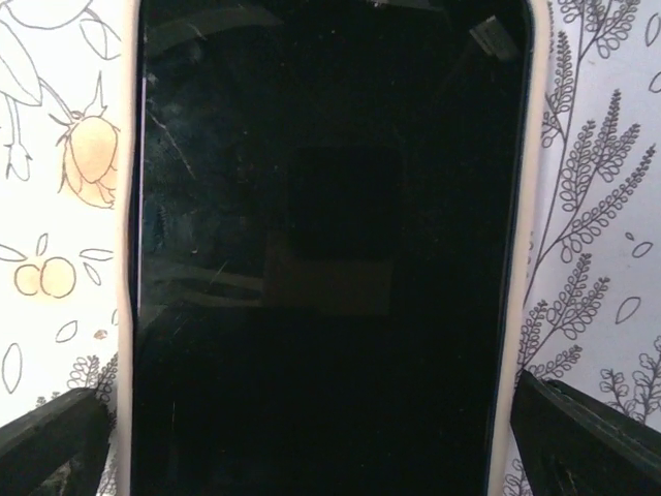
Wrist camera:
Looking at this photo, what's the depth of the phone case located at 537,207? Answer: 9 centimeters
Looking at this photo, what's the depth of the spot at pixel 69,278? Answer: 9 centimeters
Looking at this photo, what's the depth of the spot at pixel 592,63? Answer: 9 centimeters
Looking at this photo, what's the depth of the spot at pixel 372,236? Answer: 9 centimeters
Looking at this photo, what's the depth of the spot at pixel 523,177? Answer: 9 centimeters
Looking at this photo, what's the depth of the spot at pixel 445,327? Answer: 9 centimeters
